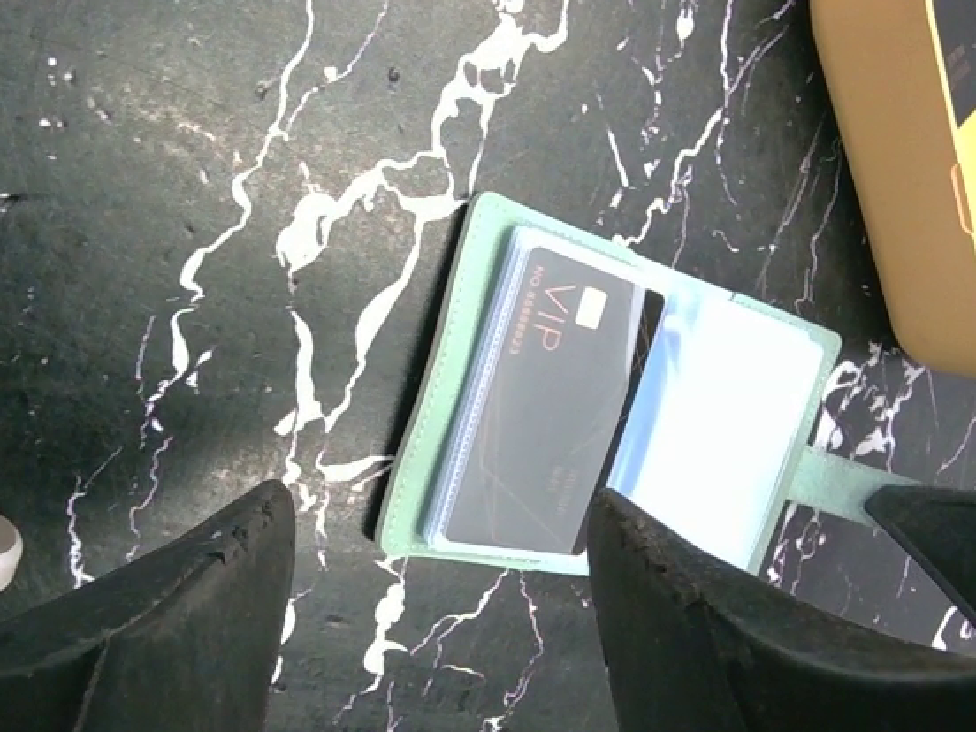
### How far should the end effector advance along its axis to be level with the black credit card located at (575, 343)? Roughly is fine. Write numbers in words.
eight centimetres

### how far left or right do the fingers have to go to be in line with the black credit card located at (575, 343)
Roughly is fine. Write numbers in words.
right by four centimetres

